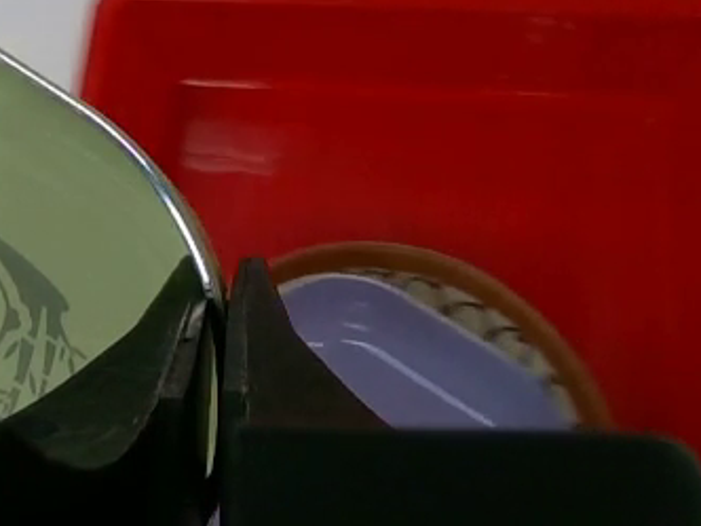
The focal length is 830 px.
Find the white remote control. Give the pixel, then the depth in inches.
The camera can't see the white remote control from here.
Point to the lavender plate, then give the depth in inches.
x=408, y=343, 14 inches
Where in the image can you see the round brown-rimmed plate?
x=537, y=330
